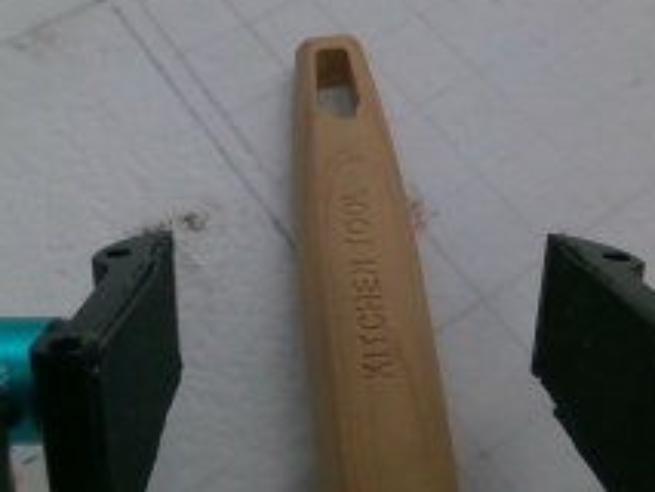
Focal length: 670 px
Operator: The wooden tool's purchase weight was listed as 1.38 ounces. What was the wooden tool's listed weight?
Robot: 1.38 ounces
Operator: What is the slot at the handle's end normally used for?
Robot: It is normally used for hanging the tool up.
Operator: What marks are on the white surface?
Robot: Thin lines and dark smudges
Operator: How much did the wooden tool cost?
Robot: Can't tell from the photo
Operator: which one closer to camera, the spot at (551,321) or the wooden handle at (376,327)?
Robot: spot at (551,321)
